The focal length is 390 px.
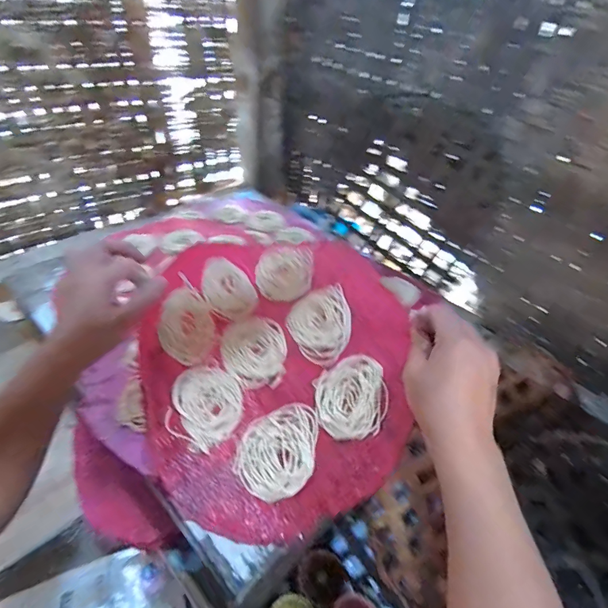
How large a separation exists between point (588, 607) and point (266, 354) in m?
0.417

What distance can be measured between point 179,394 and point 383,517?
0.291 metres

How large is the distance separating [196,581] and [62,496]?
34.19 inches

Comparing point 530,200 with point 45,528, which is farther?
point 45,528

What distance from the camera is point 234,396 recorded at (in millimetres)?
417

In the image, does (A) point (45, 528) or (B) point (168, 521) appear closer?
(B) point (168, 521)

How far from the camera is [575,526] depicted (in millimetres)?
466

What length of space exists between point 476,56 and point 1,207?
37.27 inches

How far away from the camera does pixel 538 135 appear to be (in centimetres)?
62.7

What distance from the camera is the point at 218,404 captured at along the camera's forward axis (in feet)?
1.328

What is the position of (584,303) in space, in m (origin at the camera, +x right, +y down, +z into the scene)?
(0.500, -0.001, 0.707)

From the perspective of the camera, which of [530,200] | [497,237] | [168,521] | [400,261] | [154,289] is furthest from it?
[400,261]

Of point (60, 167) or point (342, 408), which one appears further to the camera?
point (60, 167)

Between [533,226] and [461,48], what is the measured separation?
332 millimetres

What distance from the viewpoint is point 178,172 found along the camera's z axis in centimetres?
98.8

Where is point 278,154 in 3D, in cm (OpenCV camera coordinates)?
(-7.4, -43.2, 110.6)

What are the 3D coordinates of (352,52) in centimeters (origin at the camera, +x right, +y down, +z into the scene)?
(10.0, -52.2, 79.4)

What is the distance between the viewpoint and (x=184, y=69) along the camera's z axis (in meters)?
0.884

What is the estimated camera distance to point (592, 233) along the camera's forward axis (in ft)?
2.079

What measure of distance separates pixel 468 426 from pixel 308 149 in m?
0.919

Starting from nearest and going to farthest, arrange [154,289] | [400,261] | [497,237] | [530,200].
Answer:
[154,289], [530,200], [497,237], [400,261]

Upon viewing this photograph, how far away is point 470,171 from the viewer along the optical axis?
736 mm

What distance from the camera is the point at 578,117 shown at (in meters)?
0.577
